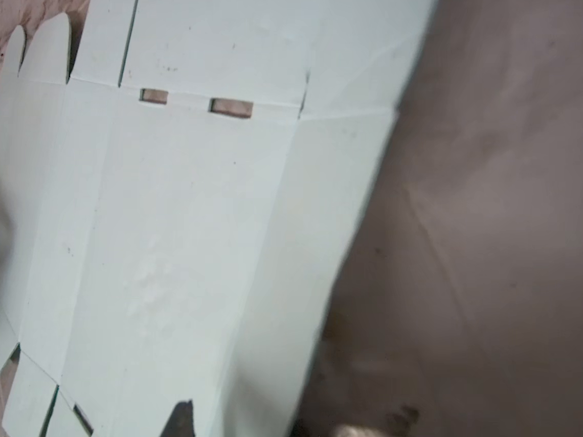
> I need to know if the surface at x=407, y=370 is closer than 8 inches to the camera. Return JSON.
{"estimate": true}
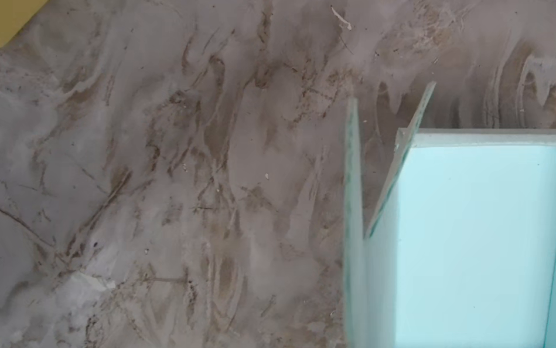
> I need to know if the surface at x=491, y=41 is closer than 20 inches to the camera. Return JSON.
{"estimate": true}
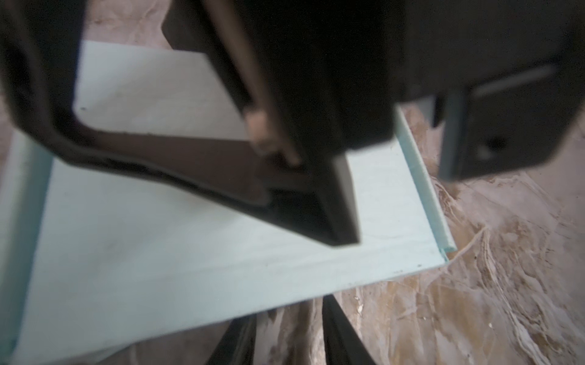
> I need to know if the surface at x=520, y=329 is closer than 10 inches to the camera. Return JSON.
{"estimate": true}
